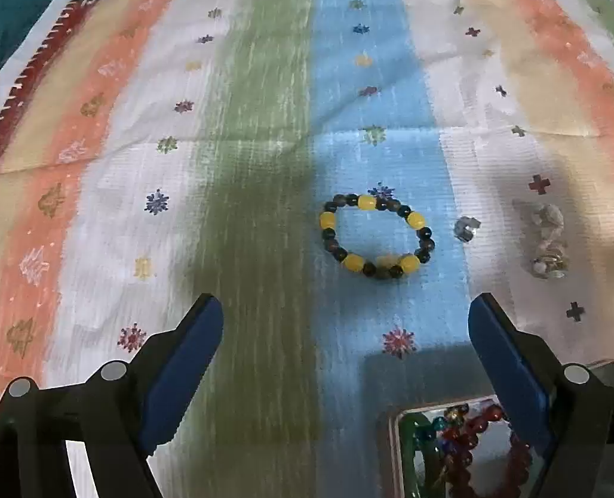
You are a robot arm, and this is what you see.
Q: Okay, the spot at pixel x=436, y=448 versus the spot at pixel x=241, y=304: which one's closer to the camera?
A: The spot at pixel x=436, y=448
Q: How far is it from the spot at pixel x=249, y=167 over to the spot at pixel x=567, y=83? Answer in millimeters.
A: 365 mm
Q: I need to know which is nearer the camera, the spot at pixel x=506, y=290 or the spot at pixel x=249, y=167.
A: The spot at pixel x=506, y=290
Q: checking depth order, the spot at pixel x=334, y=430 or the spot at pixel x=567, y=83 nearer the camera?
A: The spot at pixel x=334, y=430
